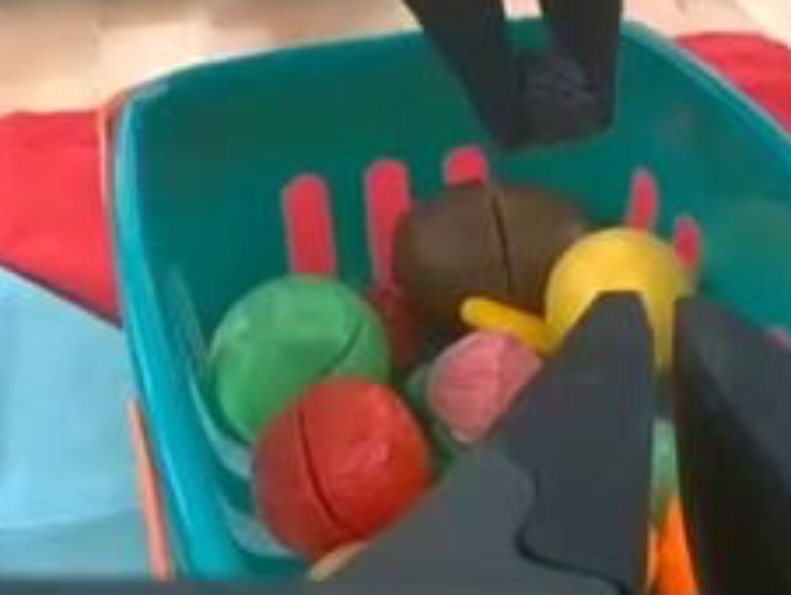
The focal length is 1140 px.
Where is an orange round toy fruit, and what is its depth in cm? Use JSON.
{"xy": [341, 456], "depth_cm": 26.9}
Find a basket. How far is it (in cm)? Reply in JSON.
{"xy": [264, 180], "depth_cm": 35.2}
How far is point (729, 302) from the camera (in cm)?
32.2
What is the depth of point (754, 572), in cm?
8.2
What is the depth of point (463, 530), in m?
0.06
